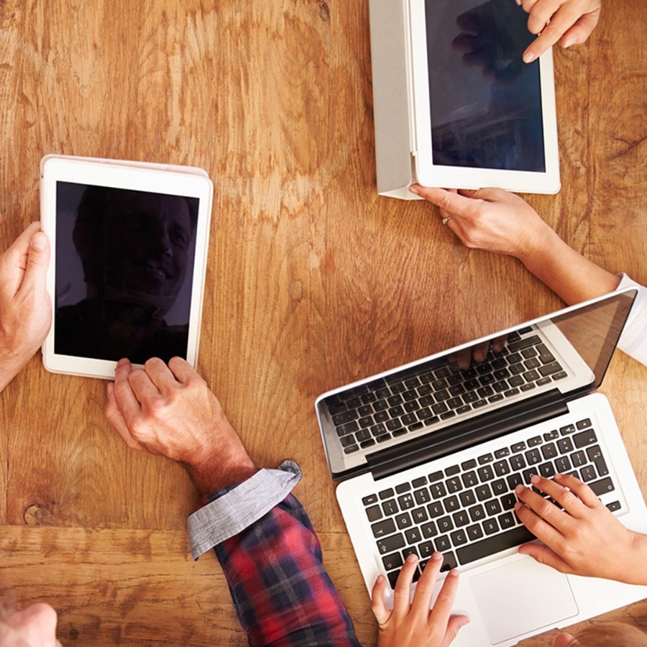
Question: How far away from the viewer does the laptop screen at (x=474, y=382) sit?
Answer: 1.043 m

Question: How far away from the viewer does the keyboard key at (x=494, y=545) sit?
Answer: 1.095 m

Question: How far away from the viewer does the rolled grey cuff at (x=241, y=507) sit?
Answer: 1.057 m

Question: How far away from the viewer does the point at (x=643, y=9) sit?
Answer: 1.147 m

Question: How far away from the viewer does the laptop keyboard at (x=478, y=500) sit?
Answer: 1.096 m

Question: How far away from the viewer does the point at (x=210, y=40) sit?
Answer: 1.104 m

